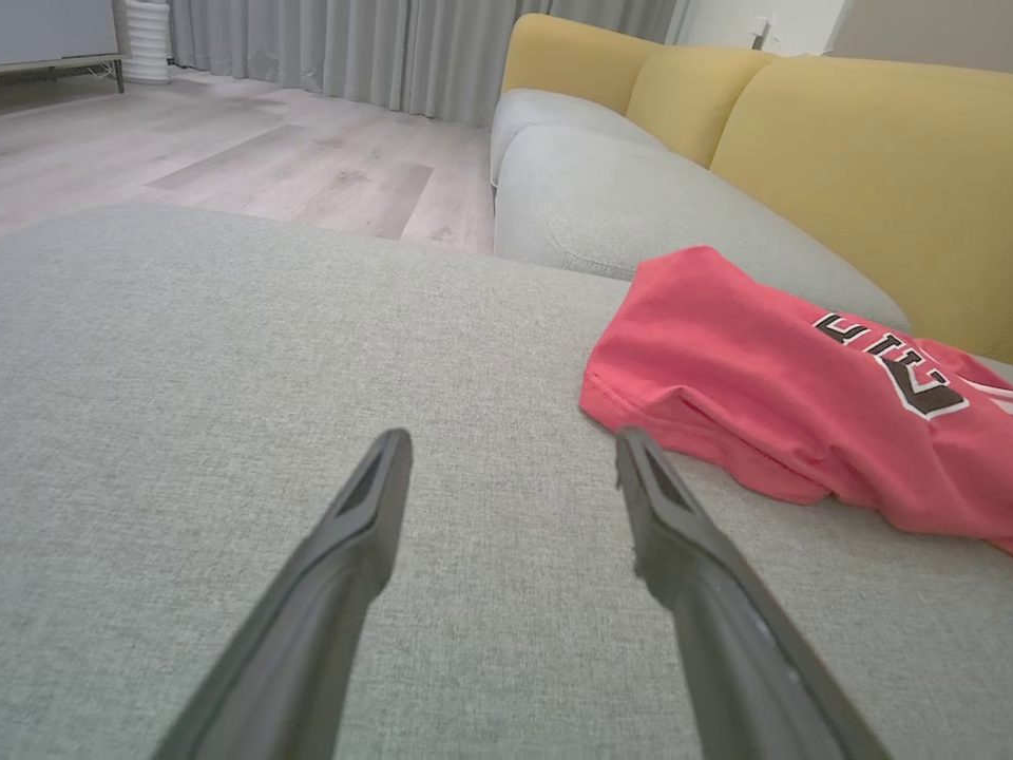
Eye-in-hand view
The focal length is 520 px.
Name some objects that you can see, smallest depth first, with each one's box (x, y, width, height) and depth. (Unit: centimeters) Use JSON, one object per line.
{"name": "white ribbed vase", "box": [123, 0, 47, 84], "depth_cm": 245.9}
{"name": "gray curtain", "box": [171, 0, 504, 126], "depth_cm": 315.5}

